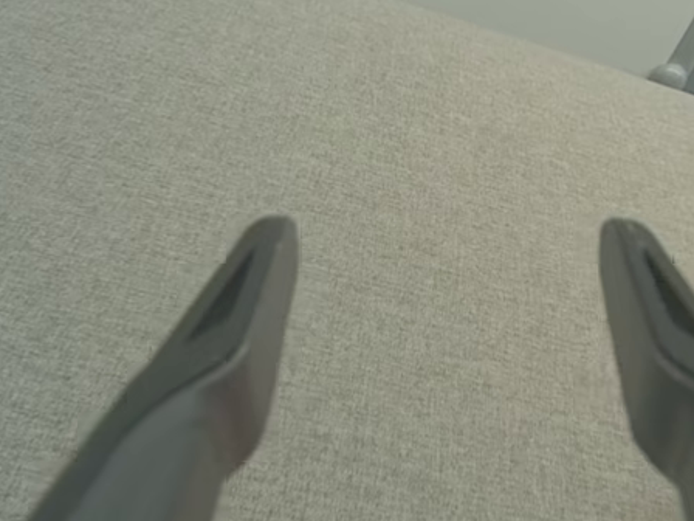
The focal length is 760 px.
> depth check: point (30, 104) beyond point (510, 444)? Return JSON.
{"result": true}
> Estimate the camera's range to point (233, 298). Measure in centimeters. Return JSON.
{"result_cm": 9.7}
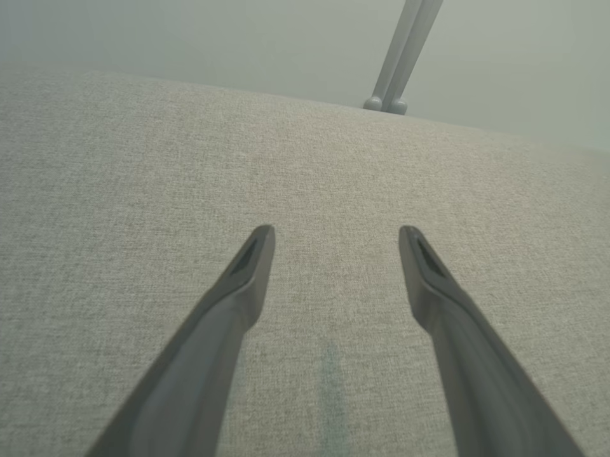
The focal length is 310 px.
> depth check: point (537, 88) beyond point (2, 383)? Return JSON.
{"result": true}
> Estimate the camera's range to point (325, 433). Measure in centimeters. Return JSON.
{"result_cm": 13.4}
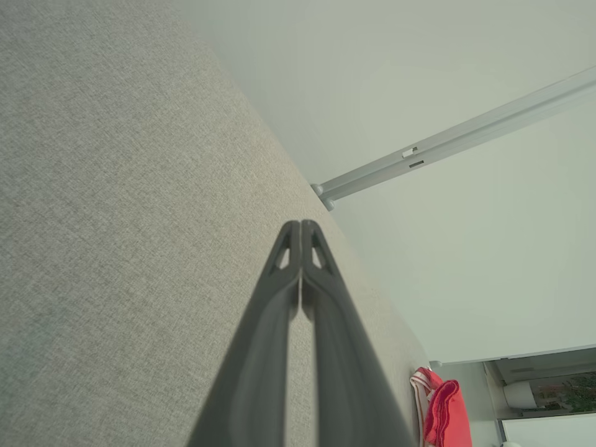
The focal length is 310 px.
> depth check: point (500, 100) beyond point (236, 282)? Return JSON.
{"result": true}
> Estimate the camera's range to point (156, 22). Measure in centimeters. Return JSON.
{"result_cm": 28.0}
